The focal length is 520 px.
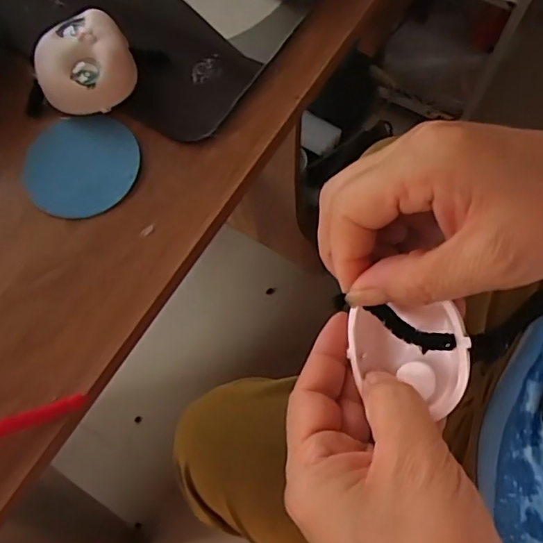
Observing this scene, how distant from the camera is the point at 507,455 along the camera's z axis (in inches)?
12.61

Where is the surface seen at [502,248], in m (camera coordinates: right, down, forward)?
(0.080, -0.008, 0.180)

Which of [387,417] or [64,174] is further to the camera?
[64,174]

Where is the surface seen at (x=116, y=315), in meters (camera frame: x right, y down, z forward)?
(-0.071, 0.020, 0.236)

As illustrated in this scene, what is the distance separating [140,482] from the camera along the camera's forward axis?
0.876m

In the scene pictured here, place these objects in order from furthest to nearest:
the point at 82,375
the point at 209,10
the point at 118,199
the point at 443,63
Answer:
the point at 443,63 → the point at 209,10 → the point at 118,199 → the point at 82,375

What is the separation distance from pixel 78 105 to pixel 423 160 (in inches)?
6.78

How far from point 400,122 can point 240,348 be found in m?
0.563

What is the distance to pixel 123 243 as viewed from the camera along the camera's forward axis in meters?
0.247

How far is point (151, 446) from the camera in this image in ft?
2.953

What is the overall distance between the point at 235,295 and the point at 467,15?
2.051 ft

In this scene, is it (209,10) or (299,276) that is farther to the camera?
(299,276)

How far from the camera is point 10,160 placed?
264 mm

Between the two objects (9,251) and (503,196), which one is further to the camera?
(9,251)

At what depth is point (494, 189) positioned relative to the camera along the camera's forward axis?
0.578 feet

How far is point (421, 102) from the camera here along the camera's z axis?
1018 mm

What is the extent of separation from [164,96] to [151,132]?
21mm

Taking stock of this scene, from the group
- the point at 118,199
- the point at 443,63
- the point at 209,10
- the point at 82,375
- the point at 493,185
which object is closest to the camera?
the point at 493,185

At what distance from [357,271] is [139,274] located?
102mm

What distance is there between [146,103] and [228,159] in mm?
54

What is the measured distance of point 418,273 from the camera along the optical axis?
19.3 centimetres

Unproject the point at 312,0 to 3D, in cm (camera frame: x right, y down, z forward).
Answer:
(2.3, -15.0, 28.8)

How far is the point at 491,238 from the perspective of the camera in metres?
0.180
